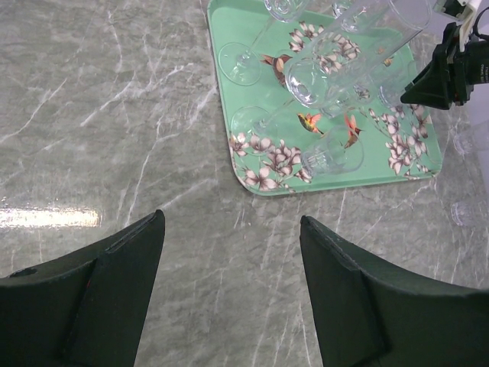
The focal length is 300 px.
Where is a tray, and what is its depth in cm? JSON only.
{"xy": [234, 21], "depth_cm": 45.1}
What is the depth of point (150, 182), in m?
0.35
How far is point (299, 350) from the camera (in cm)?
38.2
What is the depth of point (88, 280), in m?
0.08
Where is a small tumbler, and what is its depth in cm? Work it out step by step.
Location: (471, 141)
Endpoints: (470, 128), (477, 149)
Apparent span = √((477 − 470)² + (149 − 128)²) = 22 px
Real span ≈ 5.0 cm
Depth = focal length × real span ÷ apparent span = 300 × 5.0 ÷ 22 = 68.2 cm
